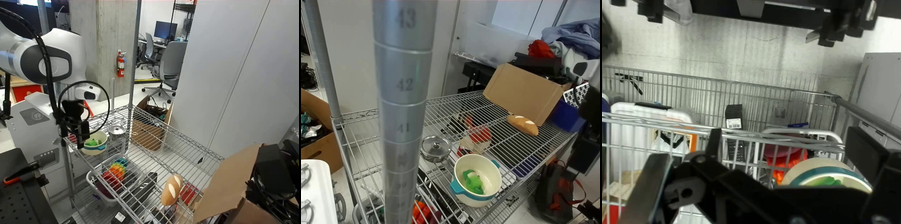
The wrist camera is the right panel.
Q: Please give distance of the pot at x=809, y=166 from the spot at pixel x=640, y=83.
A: Around 100.1cm
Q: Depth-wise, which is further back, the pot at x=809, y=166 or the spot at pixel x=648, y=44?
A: The spot at pixel x=648, y=44
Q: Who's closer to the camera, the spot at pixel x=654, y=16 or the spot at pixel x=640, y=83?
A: The spot at pixel x=654, y=16
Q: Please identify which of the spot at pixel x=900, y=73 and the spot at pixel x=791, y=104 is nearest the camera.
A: The spot at pixel x=900, y=73
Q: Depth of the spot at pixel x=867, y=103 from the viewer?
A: Around 90.1cm
